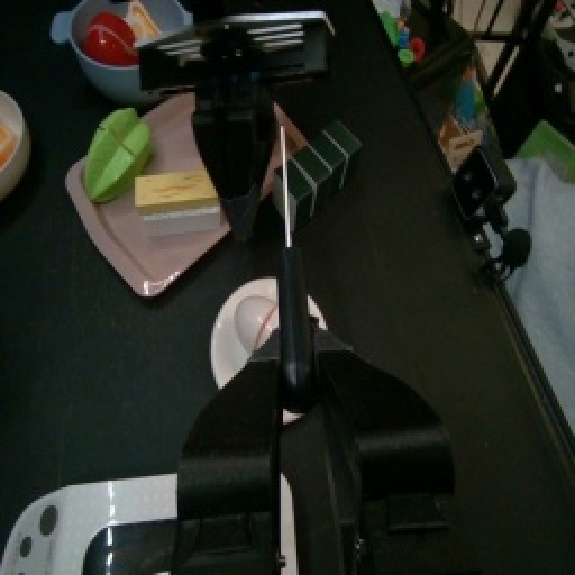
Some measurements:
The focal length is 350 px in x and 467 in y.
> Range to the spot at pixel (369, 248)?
392 millimeters.
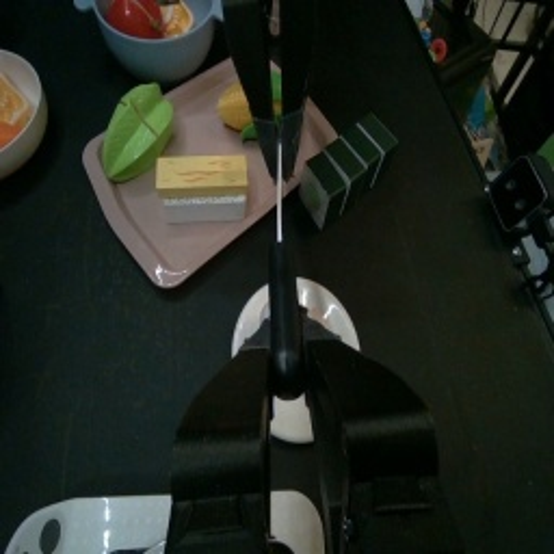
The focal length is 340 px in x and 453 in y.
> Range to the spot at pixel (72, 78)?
380 millimeters.
